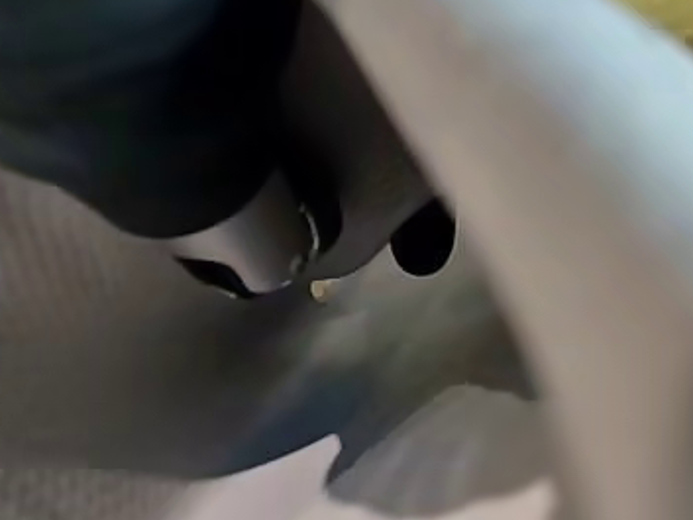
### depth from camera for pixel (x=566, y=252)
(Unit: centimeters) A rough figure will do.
The depth is 6 centimeters.

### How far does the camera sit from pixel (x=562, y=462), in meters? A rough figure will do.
Pixel (x=562, y=462) sits about 0.13 meters away.

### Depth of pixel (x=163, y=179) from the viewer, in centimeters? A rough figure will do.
8 centimeters from the camera.

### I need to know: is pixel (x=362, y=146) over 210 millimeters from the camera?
No.

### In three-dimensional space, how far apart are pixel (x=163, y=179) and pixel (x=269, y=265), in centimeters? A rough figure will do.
They're about 3 centimeters apart.

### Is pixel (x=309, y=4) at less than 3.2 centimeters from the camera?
No.

